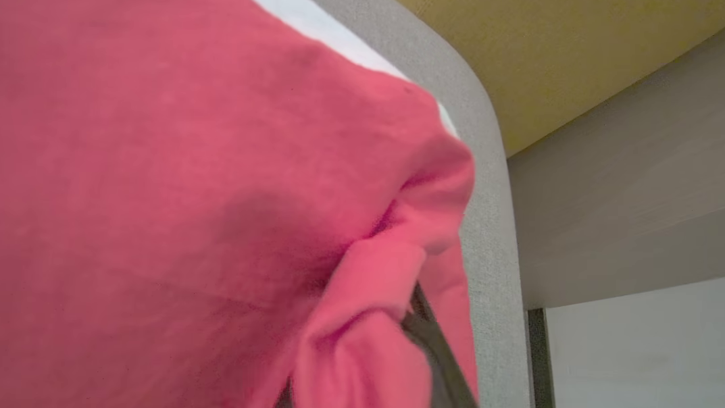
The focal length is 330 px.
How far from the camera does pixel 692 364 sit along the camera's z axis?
435mm

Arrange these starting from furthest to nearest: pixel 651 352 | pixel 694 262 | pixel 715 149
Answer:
1. pixel 651 352
2. pixel 694 262
3. pixel 715 149

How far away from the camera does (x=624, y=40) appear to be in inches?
14.16

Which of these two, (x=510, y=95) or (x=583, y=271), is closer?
(x=510, y=95)

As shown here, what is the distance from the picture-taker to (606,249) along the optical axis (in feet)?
1.40

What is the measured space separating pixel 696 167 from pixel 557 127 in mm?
171

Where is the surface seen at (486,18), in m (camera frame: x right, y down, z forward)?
(0.130, -0.194, 0.367)

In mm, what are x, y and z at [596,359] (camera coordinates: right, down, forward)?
(421, 277, 546)

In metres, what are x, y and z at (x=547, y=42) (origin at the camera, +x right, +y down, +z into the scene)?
(0.197, -0.172, 0.366)

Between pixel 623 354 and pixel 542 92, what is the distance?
1.509 feet

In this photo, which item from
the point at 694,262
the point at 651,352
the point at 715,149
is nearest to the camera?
the point at 715,149

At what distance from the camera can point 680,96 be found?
15.00 inches

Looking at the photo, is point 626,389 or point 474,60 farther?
point 626,389

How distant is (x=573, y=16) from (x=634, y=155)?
0.640ft

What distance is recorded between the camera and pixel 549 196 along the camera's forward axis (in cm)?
50.0

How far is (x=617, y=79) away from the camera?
1.326 ft

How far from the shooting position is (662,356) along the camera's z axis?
468 mm

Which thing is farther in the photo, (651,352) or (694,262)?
(651,352)

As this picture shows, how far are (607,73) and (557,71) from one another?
6.3 centimetres

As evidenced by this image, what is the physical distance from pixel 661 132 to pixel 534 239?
8.09 inches

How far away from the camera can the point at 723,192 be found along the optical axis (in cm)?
32.7

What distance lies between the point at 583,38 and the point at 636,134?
15.2 centimetres

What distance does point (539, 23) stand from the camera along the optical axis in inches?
13.93
